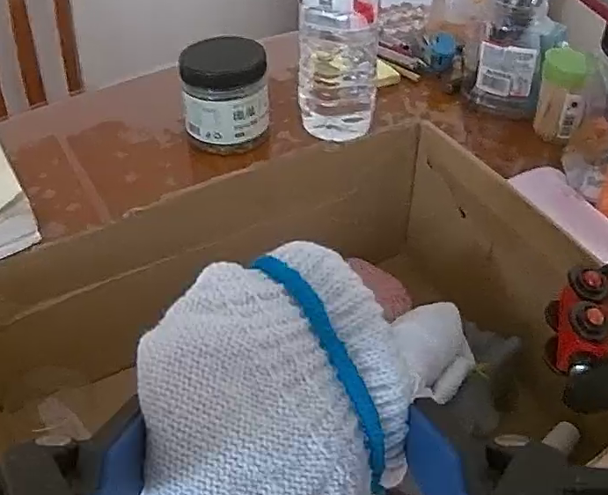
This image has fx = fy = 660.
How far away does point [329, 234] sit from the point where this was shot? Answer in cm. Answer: 39.8 cm
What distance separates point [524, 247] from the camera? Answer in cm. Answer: 33.1 cm
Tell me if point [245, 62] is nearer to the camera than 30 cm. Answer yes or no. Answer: no
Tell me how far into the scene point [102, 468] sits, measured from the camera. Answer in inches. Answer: 4.0 in
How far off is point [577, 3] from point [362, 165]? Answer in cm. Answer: 107.4 cm
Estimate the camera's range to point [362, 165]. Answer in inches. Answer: 14.8 in
